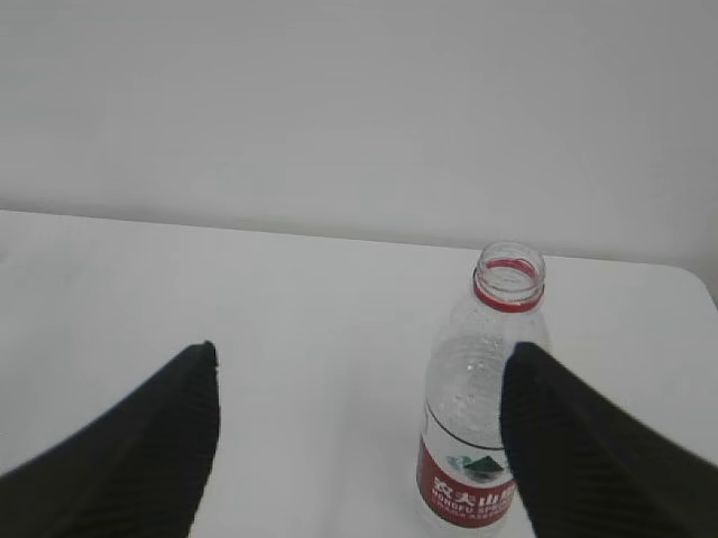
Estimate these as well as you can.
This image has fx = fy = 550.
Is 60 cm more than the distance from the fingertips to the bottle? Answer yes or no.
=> Yes.
